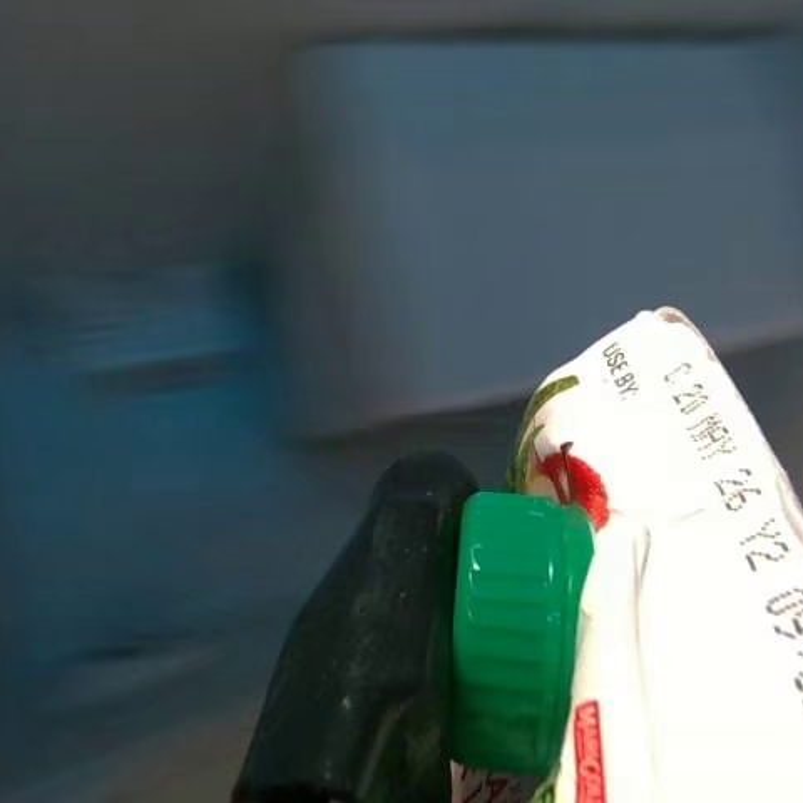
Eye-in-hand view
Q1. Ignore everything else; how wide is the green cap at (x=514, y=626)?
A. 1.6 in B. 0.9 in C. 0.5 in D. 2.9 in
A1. C. 0.5 in

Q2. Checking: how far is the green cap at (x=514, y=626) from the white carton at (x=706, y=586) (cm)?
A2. 1.9 cm

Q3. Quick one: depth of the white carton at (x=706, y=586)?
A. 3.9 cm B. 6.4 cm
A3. B. 6.4 cm

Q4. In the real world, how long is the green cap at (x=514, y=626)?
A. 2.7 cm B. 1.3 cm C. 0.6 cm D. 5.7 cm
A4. A. 2.7 cm

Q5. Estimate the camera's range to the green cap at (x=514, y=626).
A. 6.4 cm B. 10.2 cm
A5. A. 6.4 cm

